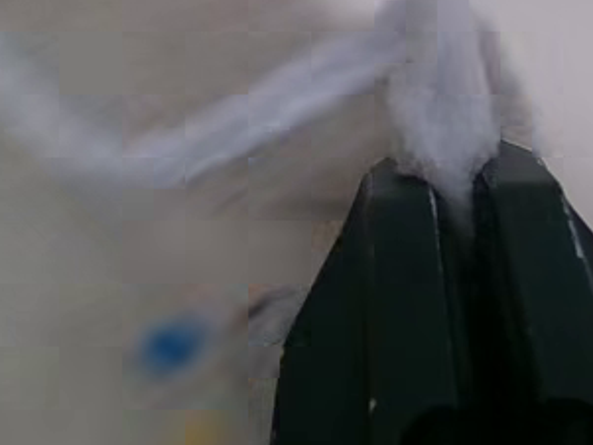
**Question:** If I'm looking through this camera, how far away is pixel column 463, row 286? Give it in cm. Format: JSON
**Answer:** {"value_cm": 7.4}

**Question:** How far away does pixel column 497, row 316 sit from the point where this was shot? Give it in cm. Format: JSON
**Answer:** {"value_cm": 6.8}

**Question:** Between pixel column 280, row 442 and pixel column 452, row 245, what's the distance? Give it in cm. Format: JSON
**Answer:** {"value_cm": 2.5}

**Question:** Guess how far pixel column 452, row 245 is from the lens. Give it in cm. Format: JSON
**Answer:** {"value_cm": 7.6}

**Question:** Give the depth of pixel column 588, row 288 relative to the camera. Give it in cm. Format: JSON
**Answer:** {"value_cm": 6.5}

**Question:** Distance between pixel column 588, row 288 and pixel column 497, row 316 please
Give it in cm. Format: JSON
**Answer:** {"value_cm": 0.8}

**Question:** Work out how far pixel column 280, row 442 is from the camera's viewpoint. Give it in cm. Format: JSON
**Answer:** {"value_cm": 6.3}

